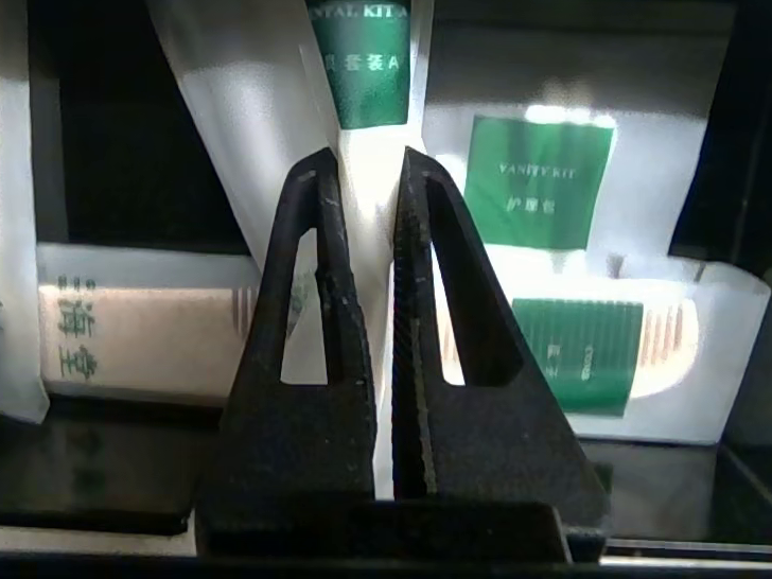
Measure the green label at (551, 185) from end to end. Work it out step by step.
Real size: about 2.9 cm
Edges: (467, 177), (599, 190)
Size in pixels = sqrt((599 - 467)^2 + (190 - 177)^2) = 133 px
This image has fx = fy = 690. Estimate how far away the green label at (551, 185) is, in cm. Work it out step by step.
Distance from the camera = focal length * real size / size in pixels = 690 * 2.9 / 133 = 15.0 cm
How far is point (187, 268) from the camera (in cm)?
15.7
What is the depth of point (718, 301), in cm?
14.9
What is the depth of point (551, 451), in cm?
7.7
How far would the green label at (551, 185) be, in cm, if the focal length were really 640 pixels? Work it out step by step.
Distance from the camera = focal length * real size / size in pixels = 640 * 2.9 / 133 = 14.0 cm
